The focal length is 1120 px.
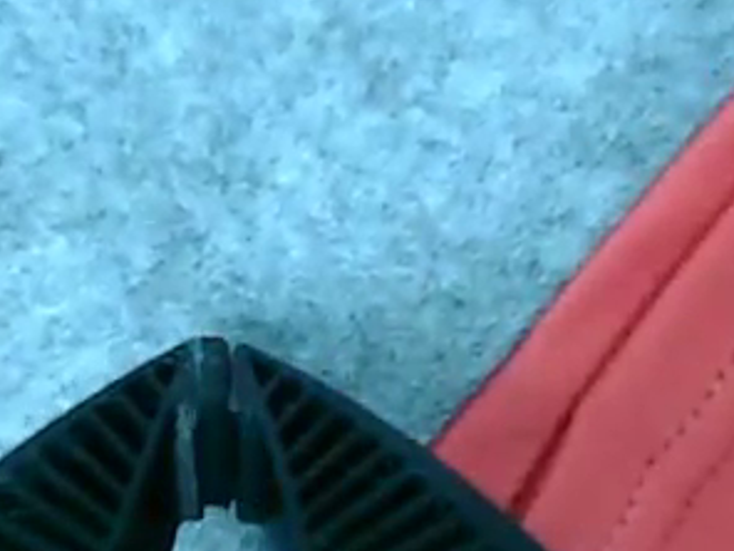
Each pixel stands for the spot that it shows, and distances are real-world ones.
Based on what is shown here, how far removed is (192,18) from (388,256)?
33 millimetres

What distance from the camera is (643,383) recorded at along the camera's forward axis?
12.2cm

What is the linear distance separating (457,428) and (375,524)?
2.8 cm

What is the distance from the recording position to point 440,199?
122 millimetres

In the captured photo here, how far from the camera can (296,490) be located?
0.334 feet

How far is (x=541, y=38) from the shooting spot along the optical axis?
11.7 cm

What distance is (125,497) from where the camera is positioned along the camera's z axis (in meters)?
0.10

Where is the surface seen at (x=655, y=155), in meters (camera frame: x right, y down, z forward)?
(0.031, -0.013, 0.122)

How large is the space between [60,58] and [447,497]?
0.193 ft

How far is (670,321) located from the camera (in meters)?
0.12

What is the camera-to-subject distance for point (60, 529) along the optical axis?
3.80 inches

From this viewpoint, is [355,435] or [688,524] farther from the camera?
[688,524]

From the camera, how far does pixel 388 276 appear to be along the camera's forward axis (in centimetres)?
12.4

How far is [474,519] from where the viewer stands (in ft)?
0.32

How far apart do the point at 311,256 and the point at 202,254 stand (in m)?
0.01

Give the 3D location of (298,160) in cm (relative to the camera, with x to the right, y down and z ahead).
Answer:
(-0.7, -1.2, 11.9)

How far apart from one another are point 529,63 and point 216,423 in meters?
0.05

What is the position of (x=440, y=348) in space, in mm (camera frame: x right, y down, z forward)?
(8, 8, 127)

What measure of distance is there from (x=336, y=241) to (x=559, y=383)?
0.03 metres
